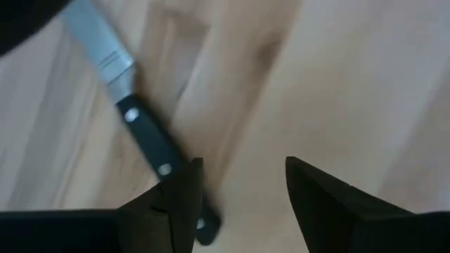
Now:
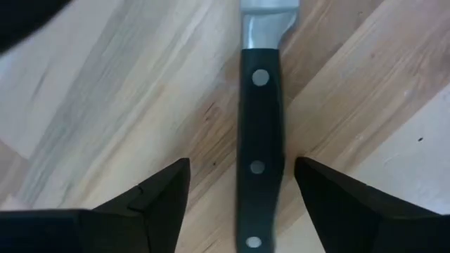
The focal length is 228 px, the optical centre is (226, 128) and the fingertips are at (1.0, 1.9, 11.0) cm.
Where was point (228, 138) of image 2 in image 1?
[138, 167]
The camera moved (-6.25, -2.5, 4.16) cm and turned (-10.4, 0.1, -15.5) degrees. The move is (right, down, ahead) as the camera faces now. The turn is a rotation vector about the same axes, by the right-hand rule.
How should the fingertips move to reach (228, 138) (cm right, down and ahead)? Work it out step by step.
In image 1: (138, 167)
Lens distortion: small
With the camera's turn undone = (138, 167) rotated by (10.4, -0.1, 15.5) degrees = (136, 101)
Disparity in x = 136 - 228 = -92 px
Pixels from centre = 136 - 226 = -90 px
Depth = (focal length * move right - pixels from centre * move ahead) / disparity = (228 * (-6.25) - (-90) * 4.16) / (-92) = (-1425 - (-374.4)) / (-92) = -1050.6 / (-92) = 11.4 cm
Right of the camera = (x - centre x) * depth / focal length = (228 - 226) * 11.4 / 228 = 0.1 cm
Down from the camera = (y - centre y) * depth / focal length = (138 - 128) * 11.4 / 228 = 0.5 cm
From the fingertips = (right, down, depth) - fingertips = (0.1, 0.5, 11.4) - (1.0, 1.9, 11.0) = (-0.9, -1.4, 0.4) cm
Would closing now pinch that exact spot? maybe
